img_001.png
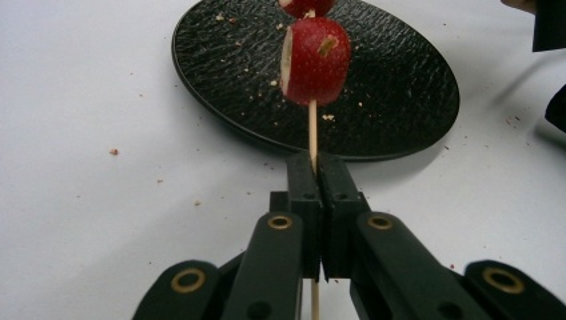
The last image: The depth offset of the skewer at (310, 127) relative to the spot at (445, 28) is -22.1 centimeters.
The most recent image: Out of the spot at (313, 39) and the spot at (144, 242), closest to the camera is the spot at (313, 39).
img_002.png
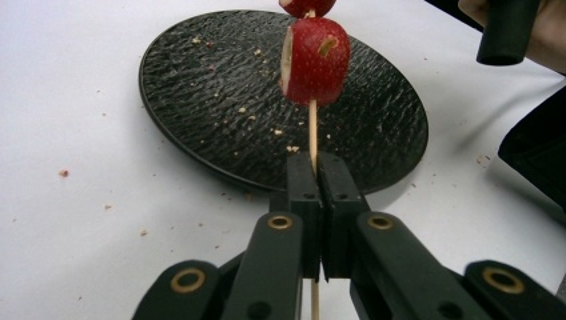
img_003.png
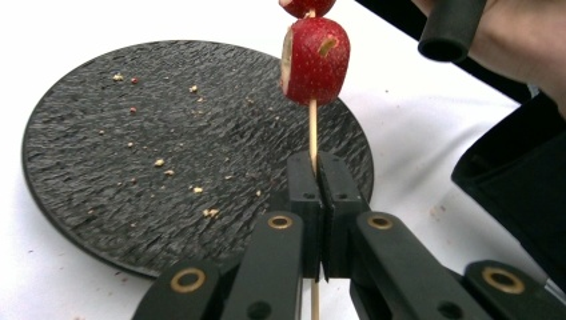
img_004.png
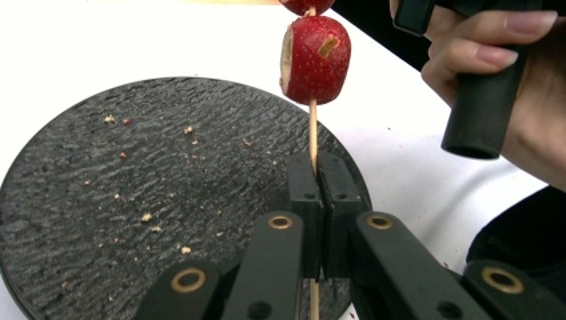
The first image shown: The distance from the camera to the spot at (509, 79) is 27.6 centimeters.
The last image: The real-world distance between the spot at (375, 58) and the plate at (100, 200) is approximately 41.2 centimeters.
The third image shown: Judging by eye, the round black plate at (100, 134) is 16.9 centimeters from the camera.
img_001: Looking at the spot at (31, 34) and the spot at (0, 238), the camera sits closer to the spot at (0, 238).
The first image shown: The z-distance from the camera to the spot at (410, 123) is 18.6 centimeters.
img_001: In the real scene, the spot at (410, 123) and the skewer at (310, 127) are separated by 11.2 centimeters, point to point.
